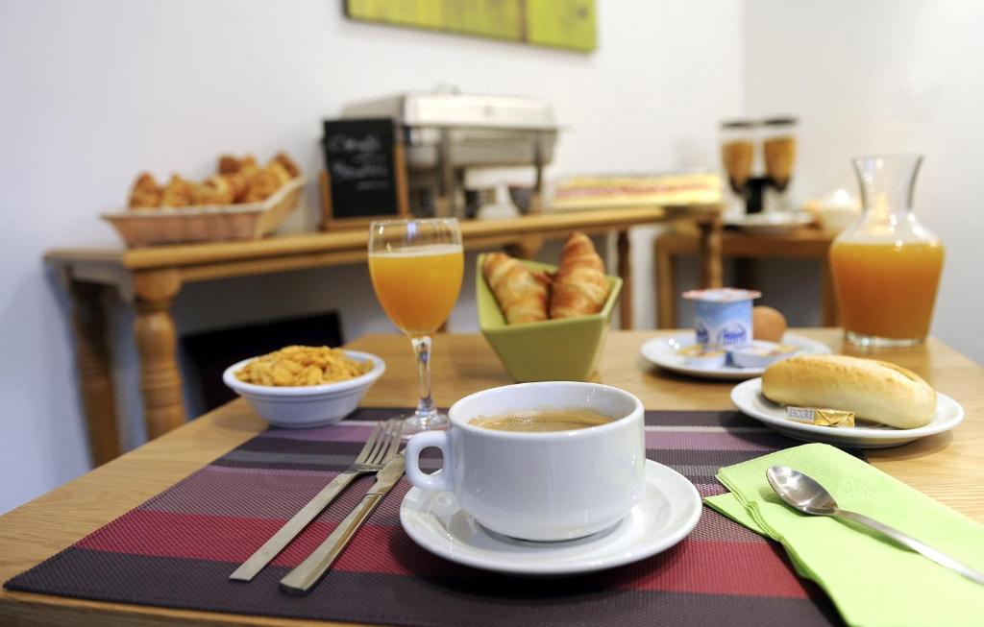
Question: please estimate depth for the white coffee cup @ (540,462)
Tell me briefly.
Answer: Roughly 70.1 centimetres.

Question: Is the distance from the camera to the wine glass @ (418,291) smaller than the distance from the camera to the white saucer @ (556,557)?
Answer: No

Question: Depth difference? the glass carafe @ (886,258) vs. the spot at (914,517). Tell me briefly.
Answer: 40.5 centimetres, approximately.

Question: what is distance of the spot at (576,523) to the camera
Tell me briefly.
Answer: 70.5 centimetres.

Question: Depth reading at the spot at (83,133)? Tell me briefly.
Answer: Roughly 167.8 centimetres from the viewpoint.

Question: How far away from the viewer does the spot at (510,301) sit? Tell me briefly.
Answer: Roughly 108.2 centimetres.

